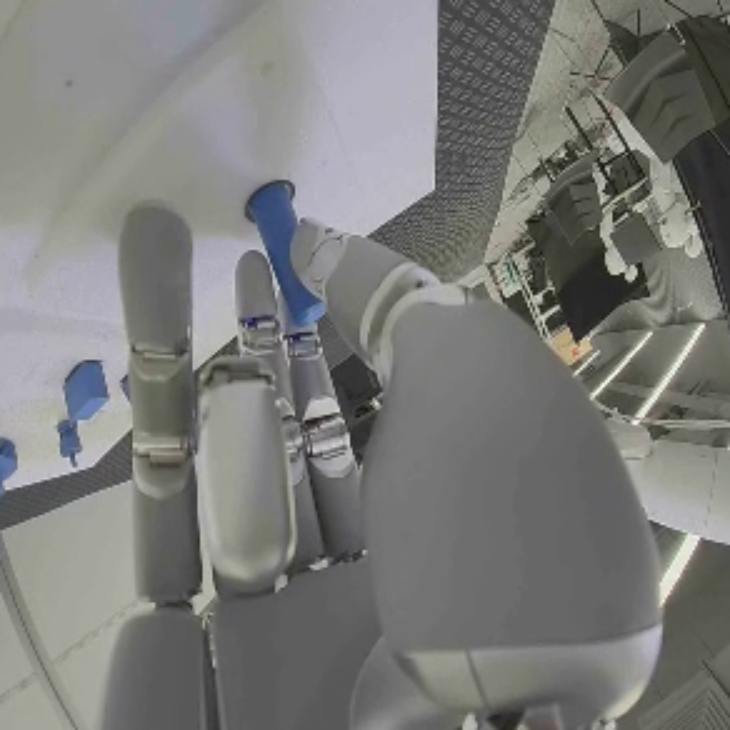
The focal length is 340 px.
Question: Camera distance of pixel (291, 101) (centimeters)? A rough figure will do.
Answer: 9

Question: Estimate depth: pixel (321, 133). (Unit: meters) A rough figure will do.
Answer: 0.11

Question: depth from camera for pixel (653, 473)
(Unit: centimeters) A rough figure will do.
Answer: 30

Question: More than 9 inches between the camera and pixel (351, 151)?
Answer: no

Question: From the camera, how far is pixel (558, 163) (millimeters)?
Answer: 1654

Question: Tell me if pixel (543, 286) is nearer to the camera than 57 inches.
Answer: no

